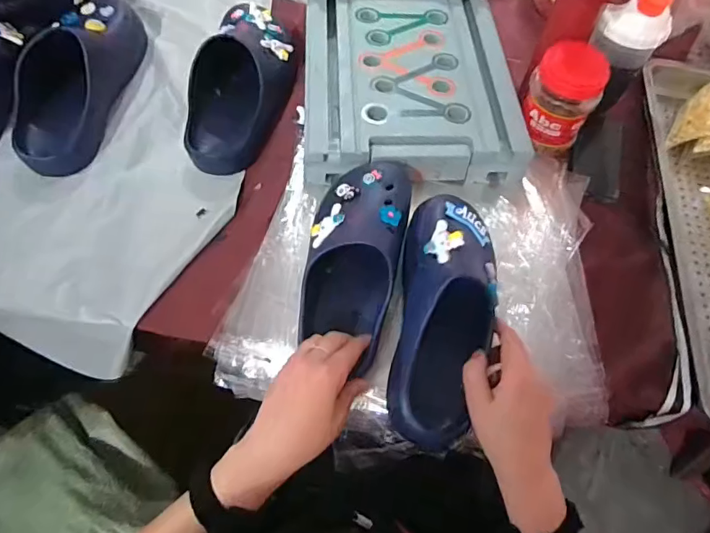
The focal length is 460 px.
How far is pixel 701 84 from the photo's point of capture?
2.289 feet

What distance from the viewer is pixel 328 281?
0.525 meters

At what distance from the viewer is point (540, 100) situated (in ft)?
2.100

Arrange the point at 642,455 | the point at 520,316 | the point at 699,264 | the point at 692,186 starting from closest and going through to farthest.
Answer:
the point at 520,316 → the point at 699,264 → the point at 692,186 → the point at 642,455

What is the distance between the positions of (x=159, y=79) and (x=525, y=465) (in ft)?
2.435

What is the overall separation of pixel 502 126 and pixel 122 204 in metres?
0.519

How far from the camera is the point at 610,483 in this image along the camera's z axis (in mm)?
1149

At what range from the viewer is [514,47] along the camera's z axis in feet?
2.747

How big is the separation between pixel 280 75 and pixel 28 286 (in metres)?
0.430

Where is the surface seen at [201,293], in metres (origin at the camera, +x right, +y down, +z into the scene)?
(-0.183, 0.032, 0.578)

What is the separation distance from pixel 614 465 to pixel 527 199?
93.6 cm

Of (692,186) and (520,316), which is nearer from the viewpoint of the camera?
(520,316)

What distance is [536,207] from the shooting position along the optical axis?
0.612m

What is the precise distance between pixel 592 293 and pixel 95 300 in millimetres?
632

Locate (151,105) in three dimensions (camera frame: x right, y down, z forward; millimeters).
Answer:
(-304, -242, 729)

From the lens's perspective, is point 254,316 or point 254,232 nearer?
point 254,316

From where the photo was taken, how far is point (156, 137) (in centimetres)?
70.0

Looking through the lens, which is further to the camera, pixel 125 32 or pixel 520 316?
pixel 125 32

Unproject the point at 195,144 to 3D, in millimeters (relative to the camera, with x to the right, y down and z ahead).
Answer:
(-214, -165, 651)

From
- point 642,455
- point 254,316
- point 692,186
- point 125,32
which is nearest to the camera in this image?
point 254,316

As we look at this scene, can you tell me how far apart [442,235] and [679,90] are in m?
0.582

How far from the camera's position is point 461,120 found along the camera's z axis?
0.620 m

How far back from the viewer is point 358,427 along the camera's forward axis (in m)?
0.503
